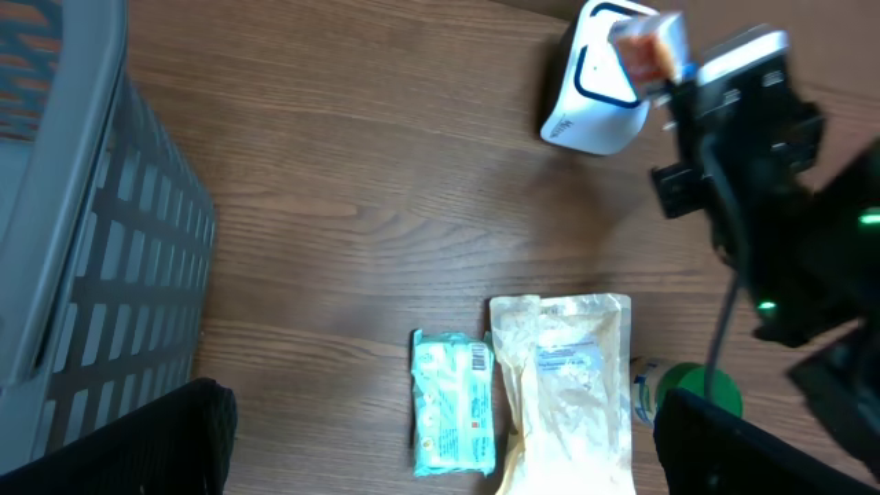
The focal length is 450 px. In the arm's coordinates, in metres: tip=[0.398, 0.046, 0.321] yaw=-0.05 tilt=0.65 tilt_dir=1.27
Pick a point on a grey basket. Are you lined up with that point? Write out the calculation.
Grey basket: pixel (107, 208)
Where the gripper would land if lowered vertically: (374, 342)
Error right in the image: about -0.121 m
Error up in the image: about 0.063 m
Image right, in the arm's axes = (cos(yaw), sin(yaw)) = (cos(-0.05), sin(-0.05)) = (0.999, -0.050)
Image up, in the arm's axes = (-sin(yaw), cos(yaw)) = (0.050, 0.999)
Move = error right * image right + error up * image up = -0.121 * (0.999, -0.050) + 0.063 * (0.050, 0.999) = (-0.118, 0.069) m
Target = tip + move = (0.398, 0.046) + (-0.118, 0.069) = (0.280, 0.115) m
Distance to move = sqrt((-0.118)^2 + 0.069^2) = 0.137 m
Lined up (within 0.02 m)? 0.137 >= 0.02, so no
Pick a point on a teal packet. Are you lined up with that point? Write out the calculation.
Teal packet: pixel (454, 358)
Where the gripper would land if lowered vertically: (374, 342)
Error right in the image: about 0.071 m
Error up in the image: about -0.012 m
Image right, in the arm's axes = (cos(yaw), sin(yaw)) = (cos(-0.05), sin(-0.05)) = (0.999, -0.050)
Image up, in the arm's axes = (-sin(yaw), cos(yaw)) = (0.050, 0.999)
Move = error right * image right + error up * image up = 0.071 * (0.999, -0.050) + (-0.012) * (0.050, 0.999) = (0.070, -0.016) m
Target = tip + move = (0.398, 0.046) + (0.070, -0.016) = (0.468, 0.030) m
Distance to move = sqrt(0.070^2 + (-0.016)^2) = 0.072 m
Lined up (within 0.02 m)? 0.072 >= 0.02, so no
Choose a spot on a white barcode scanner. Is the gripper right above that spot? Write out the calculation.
White barcode scanner: pixel (594, 116)
Where the gripper would land if lowered vertically: (374, 342)
Error right in the image: about 0.195 m
Error up in the image: about 0.213 m
Image right, in the arm's axes = (cos(yaw), sin(yaw)) = (cos(-0.05), sin(-0.05)) = (0.999, -0.050)
Image up, in the arm's axes = (-sin(yaw), cos(yaw)) = (0.050, 0.999)
Move = error right * image right + error up * image up = 0.195 * (0.999, -0.050) + 0.213 * (0.050, 0.999) = (0.205, 0.203) m
Target = tip + move = (0.398, 0.046) + (0.205, 0.203) = (0.603, 0.249) m
Distance to move = sqrt(0.205^2 + 0.203^2) = 0.289 m
Lined up (within 0.02 m)? 0.289 >= 0.02, so no
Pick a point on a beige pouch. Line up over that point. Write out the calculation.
Beige pouch: pixel (560, 336)
Where the gripper would land if lowered vertically: (374, 342)
Error right in the image: about 0.174 m
Error up in the image: about 0.008 m
Image right, in the arm's axes = (cos(yaw), sin(yaw)) = (cos(-0.05), sin(-0.05)) = (0.999, -0.050)
Image up, in the arm's axes = (-sin(yaw), cos(yaw)) = (0.050, 0.999)
Move = error right * image right + error up * image up = 0.174 * (0.999, -0.050) + 0.008 * (0.050, 0.999) = (0.174, -0.001) m
Target = tip + move = (0.398, 0.046) + (0.174, -0.001) = (0.572, 0.045) m
Distance to move = sqrt(0.174^2 + (-0.001)^2) = 0.174 m
Already lined up (within 0.02 m)? 0.174 >= 0.02, so no
